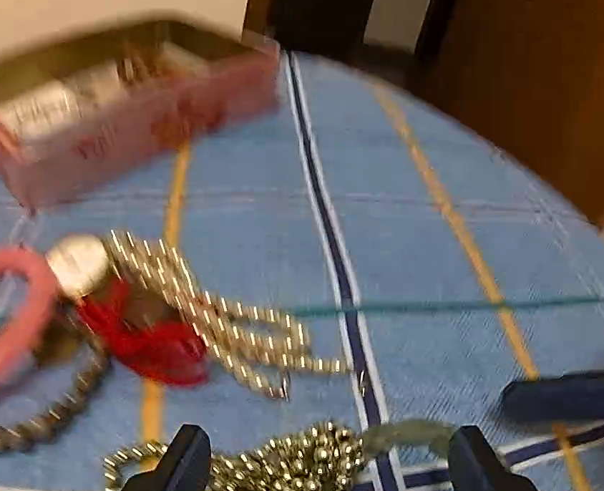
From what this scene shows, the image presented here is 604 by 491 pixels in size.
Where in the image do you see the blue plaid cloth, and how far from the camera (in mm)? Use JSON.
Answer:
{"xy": [466, 270], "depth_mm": 219}

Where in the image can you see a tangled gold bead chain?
(295, 470)

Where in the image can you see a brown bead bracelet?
(37, 427)

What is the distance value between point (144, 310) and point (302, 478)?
0.078m

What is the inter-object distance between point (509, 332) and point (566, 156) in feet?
3.701

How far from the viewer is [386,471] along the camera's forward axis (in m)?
0.129

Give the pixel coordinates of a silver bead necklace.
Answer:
(237, 320)

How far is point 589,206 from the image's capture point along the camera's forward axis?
100.2 cm

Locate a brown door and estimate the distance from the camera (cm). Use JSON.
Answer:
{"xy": [574, 5], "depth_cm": 94.8}

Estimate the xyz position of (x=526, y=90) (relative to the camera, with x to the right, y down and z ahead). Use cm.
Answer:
(68.4, -51.4, 119.7)

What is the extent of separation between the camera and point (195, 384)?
144mm

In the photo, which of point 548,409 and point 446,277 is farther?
point 446,277

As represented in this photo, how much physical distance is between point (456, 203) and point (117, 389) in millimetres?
220

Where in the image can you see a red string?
(152,341)

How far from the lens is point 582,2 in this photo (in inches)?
35.95

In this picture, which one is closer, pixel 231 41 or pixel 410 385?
pixel 410 385

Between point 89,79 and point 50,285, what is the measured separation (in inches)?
9.47

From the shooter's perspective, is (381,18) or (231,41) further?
(381,18)

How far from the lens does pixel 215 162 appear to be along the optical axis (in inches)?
10.20

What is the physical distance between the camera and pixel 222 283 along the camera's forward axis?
0.606 feet

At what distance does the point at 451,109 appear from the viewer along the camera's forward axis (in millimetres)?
1592

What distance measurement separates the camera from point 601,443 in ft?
0.469

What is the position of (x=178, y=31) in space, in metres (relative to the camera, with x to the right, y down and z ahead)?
(-0.111, -0.196, 0.355)
